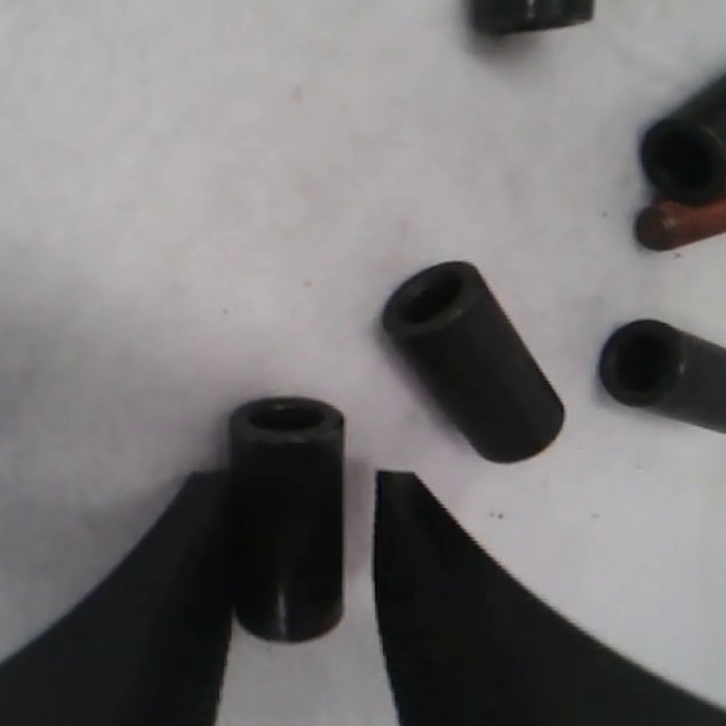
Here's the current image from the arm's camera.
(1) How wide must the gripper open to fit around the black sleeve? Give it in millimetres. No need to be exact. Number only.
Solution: 16
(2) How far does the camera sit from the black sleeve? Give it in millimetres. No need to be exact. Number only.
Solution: 103
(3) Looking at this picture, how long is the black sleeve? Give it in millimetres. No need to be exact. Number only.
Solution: 35
